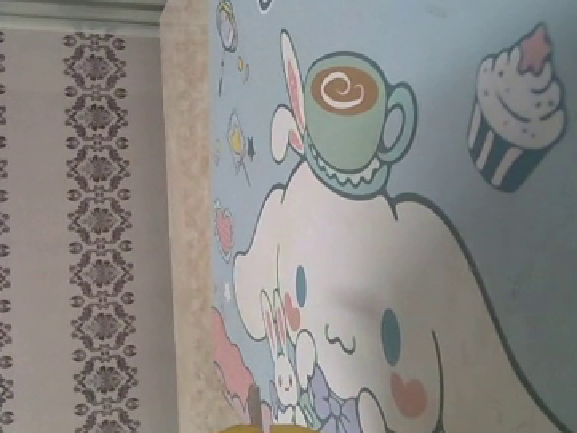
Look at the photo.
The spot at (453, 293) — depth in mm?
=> I'd say 77 mm.
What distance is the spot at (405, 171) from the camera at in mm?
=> Maybe 85 mm.
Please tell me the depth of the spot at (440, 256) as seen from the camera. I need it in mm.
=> The spot at (440, 256) sits about 79 mm away.
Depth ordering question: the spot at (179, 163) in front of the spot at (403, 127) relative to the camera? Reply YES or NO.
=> NO
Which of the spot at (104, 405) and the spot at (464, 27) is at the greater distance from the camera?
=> My answer is the spot at (104, 405).
